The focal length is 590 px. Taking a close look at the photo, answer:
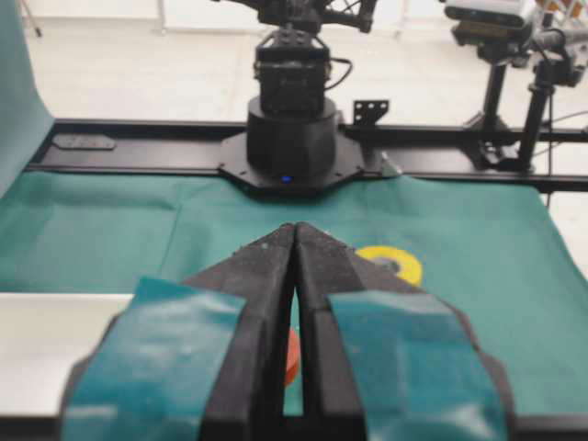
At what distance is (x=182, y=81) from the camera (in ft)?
9.909

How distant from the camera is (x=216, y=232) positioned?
0.687 meters

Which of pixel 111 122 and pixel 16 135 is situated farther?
pixel 111 122

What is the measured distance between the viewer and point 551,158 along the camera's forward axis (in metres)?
0.852

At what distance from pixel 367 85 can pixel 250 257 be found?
9.812ft

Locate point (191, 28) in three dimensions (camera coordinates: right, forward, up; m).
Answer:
(-0.608, 3.840, 1.240)

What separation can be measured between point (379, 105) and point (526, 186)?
0.268 meters

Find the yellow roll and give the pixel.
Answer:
(390, 264)

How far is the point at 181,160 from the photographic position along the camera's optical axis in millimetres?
868

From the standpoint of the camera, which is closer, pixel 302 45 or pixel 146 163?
pixel 302 45

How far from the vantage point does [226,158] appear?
82.1 centimetres

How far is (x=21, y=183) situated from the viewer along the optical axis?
785 millimetres

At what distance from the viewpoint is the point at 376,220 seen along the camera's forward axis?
71.6 centimetres

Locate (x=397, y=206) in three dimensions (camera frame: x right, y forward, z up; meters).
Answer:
(0.145, 0.749, 0.013)

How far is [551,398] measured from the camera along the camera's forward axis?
0.090 meters

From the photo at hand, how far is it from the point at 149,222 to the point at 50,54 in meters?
3.117

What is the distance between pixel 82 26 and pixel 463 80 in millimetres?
2600

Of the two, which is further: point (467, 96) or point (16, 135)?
point (467, 96)
